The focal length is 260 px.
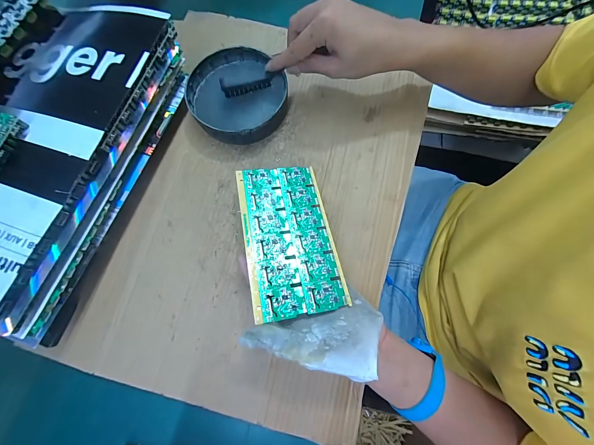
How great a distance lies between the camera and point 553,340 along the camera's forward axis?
0.202 meters

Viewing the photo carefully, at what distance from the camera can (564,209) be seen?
22.0cm

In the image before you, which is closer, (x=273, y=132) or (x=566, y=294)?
(x=566, y=294)

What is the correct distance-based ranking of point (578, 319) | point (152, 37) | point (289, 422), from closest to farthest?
point (578, 319) → point (289, 422) → point (152, 37)

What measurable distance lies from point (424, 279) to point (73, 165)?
0.509 m

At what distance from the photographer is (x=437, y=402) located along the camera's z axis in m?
0.249

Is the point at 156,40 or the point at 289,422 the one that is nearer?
the point at 289,422

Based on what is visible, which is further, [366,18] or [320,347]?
[366,18]

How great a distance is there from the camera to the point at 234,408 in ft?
0.883

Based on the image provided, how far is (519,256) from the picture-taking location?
0.249 metres

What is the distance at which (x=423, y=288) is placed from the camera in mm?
443

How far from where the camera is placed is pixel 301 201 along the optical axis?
0.308 metres

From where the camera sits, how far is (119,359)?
0.945 ft

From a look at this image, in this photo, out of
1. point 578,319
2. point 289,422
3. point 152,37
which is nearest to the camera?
point 578,319

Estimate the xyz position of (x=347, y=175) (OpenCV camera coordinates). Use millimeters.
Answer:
(65, -61, 334)

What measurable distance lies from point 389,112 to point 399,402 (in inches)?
13.50

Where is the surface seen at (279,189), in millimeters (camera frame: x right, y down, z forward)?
(-21, -40, 311)

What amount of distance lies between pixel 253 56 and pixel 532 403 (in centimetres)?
49.4

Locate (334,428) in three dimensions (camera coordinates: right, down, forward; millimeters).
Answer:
(39, 214, 268)

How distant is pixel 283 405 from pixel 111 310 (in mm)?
226

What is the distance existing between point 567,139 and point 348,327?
275 mm

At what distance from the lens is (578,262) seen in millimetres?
193

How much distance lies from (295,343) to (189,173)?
0.255 metres
